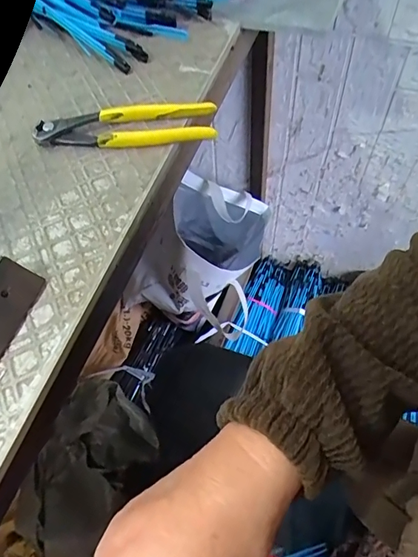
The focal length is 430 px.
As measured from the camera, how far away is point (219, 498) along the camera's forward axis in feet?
0.648

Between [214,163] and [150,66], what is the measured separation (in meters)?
0.575

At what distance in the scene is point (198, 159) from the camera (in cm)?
104.9

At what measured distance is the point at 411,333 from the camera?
241 millimetres

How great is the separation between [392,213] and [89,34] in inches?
27.65

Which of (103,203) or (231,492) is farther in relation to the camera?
(103,203)

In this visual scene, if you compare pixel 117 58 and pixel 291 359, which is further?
pixel 117 58

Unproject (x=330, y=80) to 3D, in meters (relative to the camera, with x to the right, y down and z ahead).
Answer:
(0.225, -0.367, 0.806)

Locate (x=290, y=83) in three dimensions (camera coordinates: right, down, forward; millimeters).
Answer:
(154, -368, 822)

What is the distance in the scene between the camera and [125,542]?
0.191 meters

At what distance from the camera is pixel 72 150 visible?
408 mm

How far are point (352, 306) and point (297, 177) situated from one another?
0.757 meters

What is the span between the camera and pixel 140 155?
39.5cm

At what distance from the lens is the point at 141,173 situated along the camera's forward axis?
1.258ft

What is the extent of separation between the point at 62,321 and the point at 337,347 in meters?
0.191

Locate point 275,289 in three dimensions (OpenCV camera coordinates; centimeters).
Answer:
(17.6, 2.8, 114.1)

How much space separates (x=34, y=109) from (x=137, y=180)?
0.159 m

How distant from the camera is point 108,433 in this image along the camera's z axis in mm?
977

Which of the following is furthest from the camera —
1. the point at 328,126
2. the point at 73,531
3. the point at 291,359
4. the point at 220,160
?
the point at 220,160

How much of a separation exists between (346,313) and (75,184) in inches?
10.13

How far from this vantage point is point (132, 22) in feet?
1.694

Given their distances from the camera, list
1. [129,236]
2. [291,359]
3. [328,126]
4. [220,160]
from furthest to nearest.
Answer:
[220,160] > [328,126] > [129,236] > [291,359]

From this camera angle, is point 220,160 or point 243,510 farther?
point 220,160
